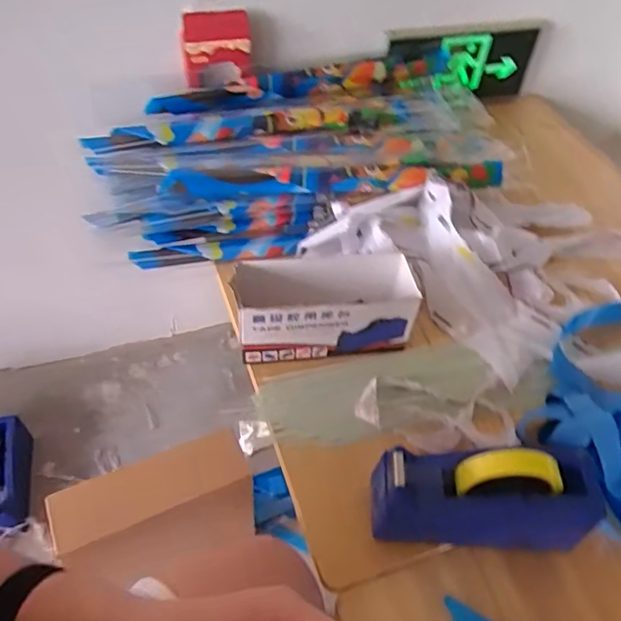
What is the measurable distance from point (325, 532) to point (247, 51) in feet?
2.28

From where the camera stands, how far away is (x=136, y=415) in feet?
3.86

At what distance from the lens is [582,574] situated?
54.8 cm

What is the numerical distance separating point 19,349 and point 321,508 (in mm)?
809

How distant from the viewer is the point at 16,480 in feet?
3.37

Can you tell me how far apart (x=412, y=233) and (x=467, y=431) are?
1.024 feet

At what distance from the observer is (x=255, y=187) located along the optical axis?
80.7 cm

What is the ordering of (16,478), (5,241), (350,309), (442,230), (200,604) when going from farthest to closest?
(16,478)
(5,241)
(442,230)
(350,309)
(200,604)

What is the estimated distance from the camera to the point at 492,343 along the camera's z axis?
72.4 centimetres

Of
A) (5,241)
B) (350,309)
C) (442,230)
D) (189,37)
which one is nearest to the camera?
(350,309)

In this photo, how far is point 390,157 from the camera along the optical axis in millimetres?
862

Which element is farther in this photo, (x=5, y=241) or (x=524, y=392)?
(x=5, y=241)

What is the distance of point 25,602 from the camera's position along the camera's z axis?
32.7 cm

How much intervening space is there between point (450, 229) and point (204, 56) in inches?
17.99

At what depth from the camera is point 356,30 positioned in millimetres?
894

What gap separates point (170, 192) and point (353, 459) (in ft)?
1.44

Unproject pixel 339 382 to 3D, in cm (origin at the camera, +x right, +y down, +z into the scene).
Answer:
(3.6, 8.6, 67.8)

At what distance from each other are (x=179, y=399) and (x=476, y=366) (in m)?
0.70

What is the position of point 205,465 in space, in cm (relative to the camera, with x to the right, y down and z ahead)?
(-13.9, 20.6, 75.5)

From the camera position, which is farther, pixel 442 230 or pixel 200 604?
pixel 442 230

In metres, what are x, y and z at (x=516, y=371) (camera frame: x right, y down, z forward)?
(0.263, 0.077, 0.715)

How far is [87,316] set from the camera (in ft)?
3.49

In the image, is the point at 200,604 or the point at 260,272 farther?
the point at 260,272
